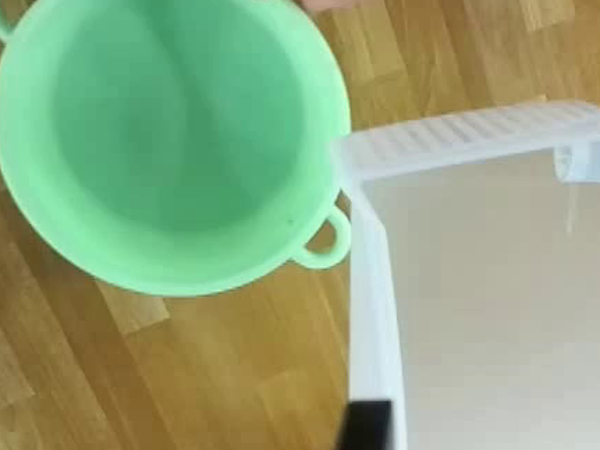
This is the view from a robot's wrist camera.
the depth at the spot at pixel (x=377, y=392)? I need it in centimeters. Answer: 28.0
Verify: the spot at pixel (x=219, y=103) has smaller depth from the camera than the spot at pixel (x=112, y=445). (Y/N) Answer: Y
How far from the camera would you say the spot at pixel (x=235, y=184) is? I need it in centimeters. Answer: 49.4
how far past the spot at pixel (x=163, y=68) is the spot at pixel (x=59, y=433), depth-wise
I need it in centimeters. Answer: 8.7
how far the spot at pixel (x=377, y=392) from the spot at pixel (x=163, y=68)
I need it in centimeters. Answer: 25.5
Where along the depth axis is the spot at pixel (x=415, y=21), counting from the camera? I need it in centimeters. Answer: 53.4
